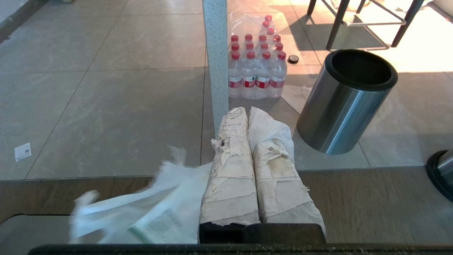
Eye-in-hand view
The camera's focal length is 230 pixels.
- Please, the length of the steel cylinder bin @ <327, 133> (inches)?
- 14.6 in
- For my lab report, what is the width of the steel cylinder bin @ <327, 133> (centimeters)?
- 21.4 cm
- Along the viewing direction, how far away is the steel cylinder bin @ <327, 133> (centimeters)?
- 79.8 cm
